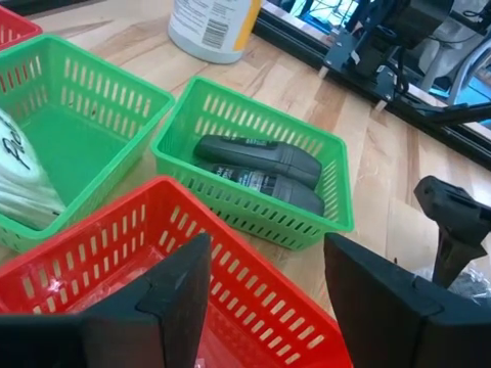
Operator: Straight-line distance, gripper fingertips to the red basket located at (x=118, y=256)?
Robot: roughly 133 millimeters
